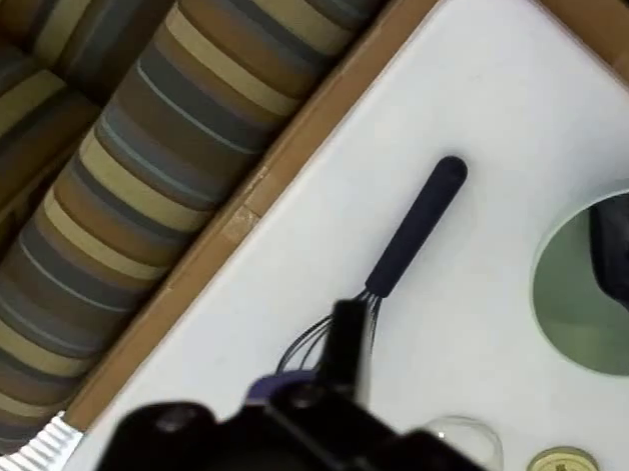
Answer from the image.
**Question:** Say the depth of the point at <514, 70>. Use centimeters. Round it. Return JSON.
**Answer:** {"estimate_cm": 51}

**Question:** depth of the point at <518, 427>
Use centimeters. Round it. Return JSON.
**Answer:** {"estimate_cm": 63}

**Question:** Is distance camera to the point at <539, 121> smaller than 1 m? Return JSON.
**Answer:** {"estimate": true}

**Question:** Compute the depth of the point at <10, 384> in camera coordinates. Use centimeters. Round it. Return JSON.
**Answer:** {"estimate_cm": 76}

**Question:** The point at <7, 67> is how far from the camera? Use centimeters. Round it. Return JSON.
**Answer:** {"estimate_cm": 78}

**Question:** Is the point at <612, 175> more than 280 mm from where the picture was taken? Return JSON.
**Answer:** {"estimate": true}

